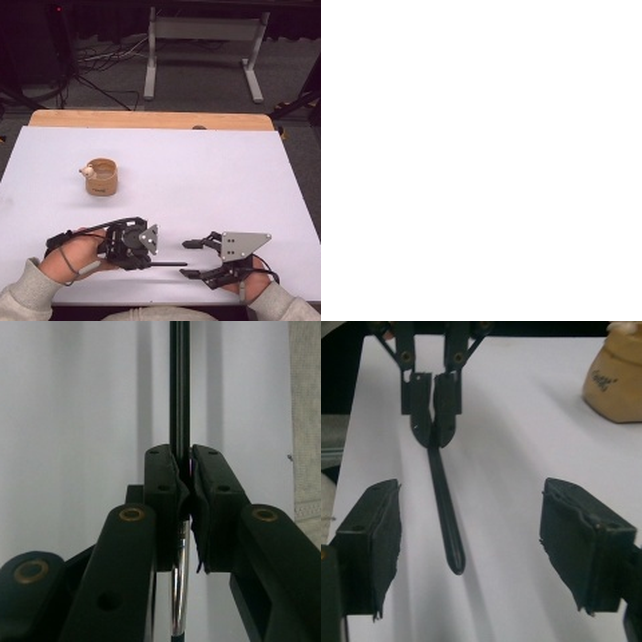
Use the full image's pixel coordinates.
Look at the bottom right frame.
<question>More than 15 centimetres between the camera and the pouch @ (638,377)?</question>
<answer>yes</answer>
<question>depth of the rod @ (444,515)
I need it in centimetres.</question>
<answer>12.9</answer>
<question>Is the distance from the camera to pixel (351,577) greater than the distance to pixel (630,338)?</question>
<answer>no</answer>
